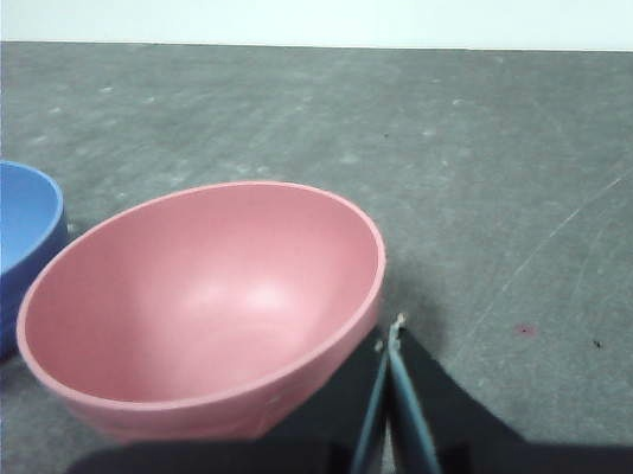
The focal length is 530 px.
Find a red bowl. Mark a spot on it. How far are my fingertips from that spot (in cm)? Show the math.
Where the fingertips would meet: pixel (388, 338), depth ≈ 13.4 cm
Red bowl: pixel (198, 313), depth ≈ 29.1 cm
Forward = object depth - fingertip depth = 29.1 - 13.4 = 15.7 cm
Right of the fingertips ≈ -10.3 cm
Down from the fingertips ≈ 1.7 cm
Straight-line distance = √(forward² + right² + down²) = √(15.7² + (-10.3)² + 1.7²) = 18.9 cm
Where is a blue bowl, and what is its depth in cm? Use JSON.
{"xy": [32, 216], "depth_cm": 32.4}
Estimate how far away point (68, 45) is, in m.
0.820
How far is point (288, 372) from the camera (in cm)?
17.8
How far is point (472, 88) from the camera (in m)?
0.605
